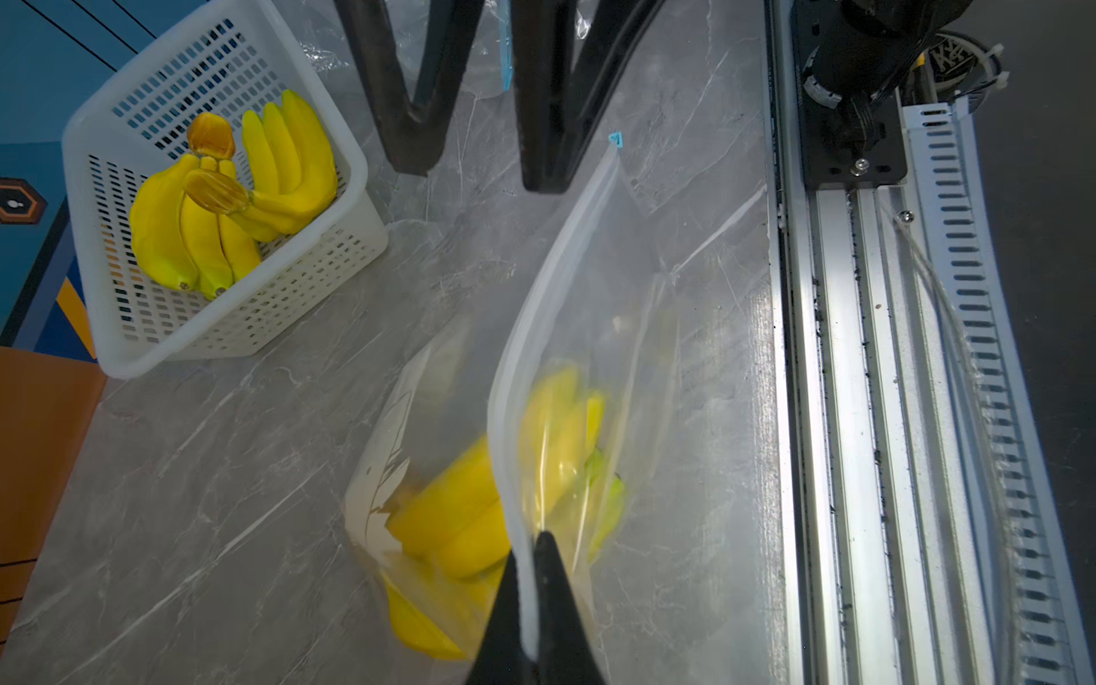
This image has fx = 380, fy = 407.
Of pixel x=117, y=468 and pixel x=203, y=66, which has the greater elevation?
It's pixel x=203, y=66.
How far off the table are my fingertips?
I'd estimate 22.1 cm.
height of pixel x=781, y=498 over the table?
Its height is 0.0 cm.
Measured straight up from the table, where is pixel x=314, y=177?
It's 4.8 cm up.
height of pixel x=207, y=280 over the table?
It's 7.5 cm up.
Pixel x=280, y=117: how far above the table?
Its height is 5.2 cm.
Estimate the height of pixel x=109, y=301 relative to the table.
It's 9.8 cm up.
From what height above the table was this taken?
It's 32.5 cm up.
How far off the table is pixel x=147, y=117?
It's 6.9 cm up.
